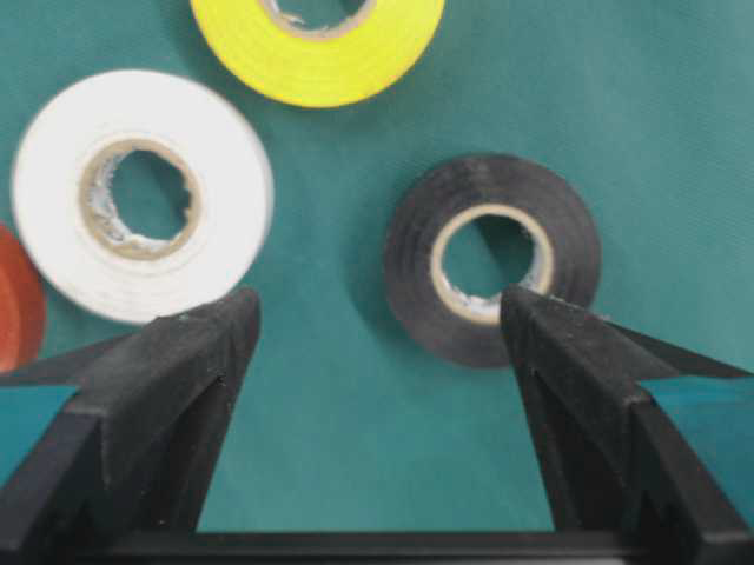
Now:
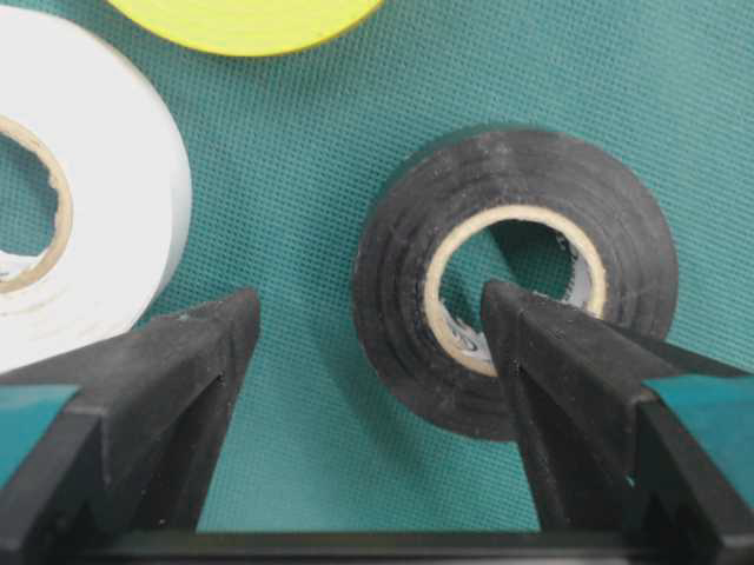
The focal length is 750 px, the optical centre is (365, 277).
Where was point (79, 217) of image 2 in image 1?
[205, 210]
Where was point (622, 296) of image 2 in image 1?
[564, 266]
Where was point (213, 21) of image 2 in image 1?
[298, 85]
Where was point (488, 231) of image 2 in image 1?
[473, 222]
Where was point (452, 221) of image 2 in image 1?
[450, 215]
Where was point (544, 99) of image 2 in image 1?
[513, 136]
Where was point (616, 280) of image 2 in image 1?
[560, 256]
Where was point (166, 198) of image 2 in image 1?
[262, 198]
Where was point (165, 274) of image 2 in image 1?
[257, 250]
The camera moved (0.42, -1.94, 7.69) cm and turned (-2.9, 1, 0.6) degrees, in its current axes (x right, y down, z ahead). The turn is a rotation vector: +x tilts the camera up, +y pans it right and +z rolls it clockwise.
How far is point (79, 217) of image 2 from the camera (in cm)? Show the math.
Same point in image 1: (205, 210)
Lens distortion: small
Corrected for the turn = (205, 210) rotated by (2.9, -1, -0.6) degrees = (189, 173)
Disparity in x = 189 - 79 = 110 px
Pixels from centre = 189 - 365 = -176 px
Depth = (focal length * move right - pixels from centre * move ahead) / disparity = (750 * 0.42 - (-176) * 7.69) / 110 = (315 - (-1353.44)) / 110 = 1668.44 / 110 = 15.2 cm
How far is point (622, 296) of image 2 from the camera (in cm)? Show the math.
Same point in image 1: (564, 266)
Lens distortion: small
Corrected for the turn = (564, 266) rotated by (2.9, -1, -0.6) degrees = (550, 226)
Disparity in x = 550 - 622 = -72 px
Pixels from centre = 550 - 365 = 185 px
Depth = (focal length * move right - pixels from centre * move ahead) / disparity = (750 * 0.42 - 185 * 7.69) / (-72) = (315 - 1422.65) / (-72) = -1107.65 / (-72) = 15.4 cm
